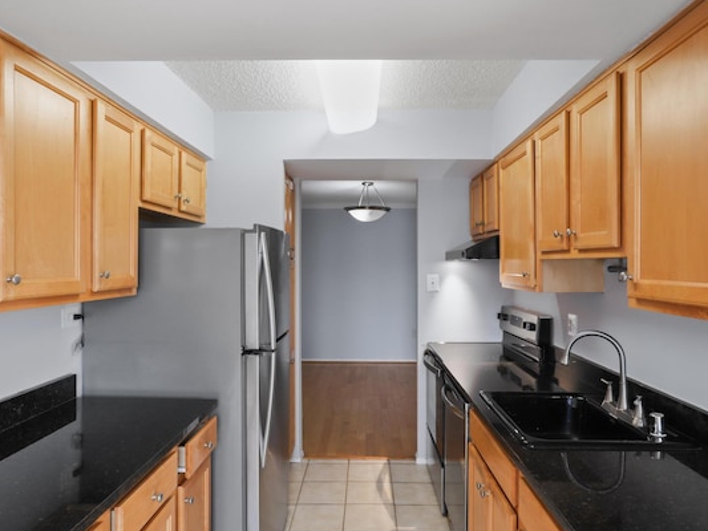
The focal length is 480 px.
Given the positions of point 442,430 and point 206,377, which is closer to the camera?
point 206,377

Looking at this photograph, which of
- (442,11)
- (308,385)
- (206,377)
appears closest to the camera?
(442,11)

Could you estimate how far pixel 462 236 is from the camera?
3.61 meters

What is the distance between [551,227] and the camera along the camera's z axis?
213 cm

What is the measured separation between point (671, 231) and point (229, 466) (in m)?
1.93

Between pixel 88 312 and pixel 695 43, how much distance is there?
7.97 feet

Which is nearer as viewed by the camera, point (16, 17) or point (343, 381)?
point (16, 17)

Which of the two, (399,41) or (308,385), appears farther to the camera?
(308,385)

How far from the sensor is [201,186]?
2.91 m

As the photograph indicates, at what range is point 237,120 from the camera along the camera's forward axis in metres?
3.04

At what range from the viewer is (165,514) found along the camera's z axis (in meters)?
1.65

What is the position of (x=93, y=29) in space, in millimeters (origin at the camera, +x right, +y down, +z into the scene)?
(-751, -680, 1409)

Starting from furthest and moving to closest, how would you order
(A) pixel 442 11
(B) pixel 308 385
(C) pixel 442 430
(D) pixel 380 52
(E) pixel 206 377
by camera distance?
(B) pixel 308 385 → (C) pixel 442 430 → (E) pixel 206 377 → (D) pixel 380 52 → (A) pixel 442 11

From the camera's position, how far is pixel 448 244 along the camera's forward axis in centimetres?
360

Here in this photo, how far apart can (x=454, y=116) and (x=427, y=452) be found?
2.38 m

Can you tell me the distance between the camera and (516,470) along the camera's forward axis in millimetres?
1500

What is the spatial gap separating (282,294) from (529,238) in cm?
130

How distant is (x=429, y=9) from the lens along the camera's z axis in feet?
4.25

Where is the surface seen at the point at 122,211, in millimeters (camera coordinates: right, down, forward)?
(-947, -220, 1994)

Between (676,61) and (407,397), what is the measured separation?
4625mm

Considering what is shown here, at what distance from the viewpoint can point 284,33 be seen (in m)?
1.44

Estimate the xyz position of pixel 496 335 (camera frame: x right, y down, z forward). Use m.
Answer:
(1.05, 0.51, 3.56)

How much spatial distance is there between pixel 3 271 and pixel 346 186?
4357mm
